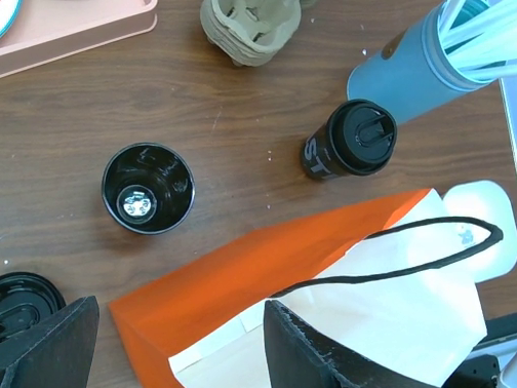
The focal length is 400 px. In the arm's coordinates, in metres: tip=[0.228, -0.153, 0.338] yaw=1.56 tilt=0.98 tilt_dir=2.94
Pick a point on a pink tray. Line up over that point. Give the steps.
Pink tray: at (56, 27)
Going straight down, the gripper lands at: (114, 293)
Error right in the picture ≈ -0.074 m
Error up in the picture ≈ 0.302 m
Picture right, in the arm's axes = (cos(yaw), sin(yaw)) = (cos(1.56), sin(1.56)) = (0.011, 1.000)
Picture up, in the arm's axes = (-sin(yaw), cos(yaw)) = (-1.000, 0.011)
Move = error right · picture right + error up · picture up = -0.074 · (0.011, 1.000) + 0.302 · (-1.000, 0.011) = (-0.303, -0.071) m
New position = tip + move = (0.228, -0.153) + (-0.303, -0.071) = (-0.075, -0.224) m
Length of the move = √((-0.303)² + (-0.071)²) = 0.311 m
Lined up to begin with (within 0.02 m)? 0.311 ≥ 0.02, so no
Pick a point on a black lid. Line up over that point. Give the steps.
Black lid: at (15, 300)
Going straight down, the gripper lands at: (114, 293)
Error right in the picture ≈ -0.100 m
Error up in the picture ≈ -0.006 m
Picture right, in the arm's axes = (cos(yaw), sin(yaw)) = (cos(1.56), sin(1.56)) = (0.011, 1.000)
Picture up, in the arm's axes = (-sin(yaw), cos(yaw)) = (-1.000, 0.011)
Move = error right · picture right + error up · picture up = -0.100 · (0.011, 1.000) + (-0.006) · (-1.000, 0.011) = (0.005, -0.100) m
New position = tip + move = (0.228, -0.153) + (0.005, -0.100) = (0.233, -0.253) m
Length of the move = √(0.005² + (-0.100)²) = 0.100 m
Lined up to begin with (within 0.02 m)? 0.100 ≥ 0.02, so no
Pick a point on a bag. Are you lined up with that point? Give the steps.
Bag: at (187, 325)
Going straight down, the gripper lands at: (114, 293)
Error right in the picture ≈ 0.025 m
Error up in the picture ≈ -0.015 m
Picture right, in the arm's axes = (cos(yaw), sin(yaw)) = (cos(1.56), sin(1.56)) = (0.011, 1.000)
Picture up, in the arm's axes = (-sin(yaw), cos(yaw)) = (-1.000, 0.011)
Move = error right · picture right + error up · picture up = 0.025 · (0.011, 1.000) + (-0.015) · (-1.000, 0.011) = (0.015, 0.025) m
New position = tip + move = (0.228, -0.153) + (0.015, 0.025) = (0.243, -0.128) m
Length of the move = √(0.015² + 0.025²) = 0.029 m
Lined up (within 0.02 m)? 0.029 ≥ 0.02, so no
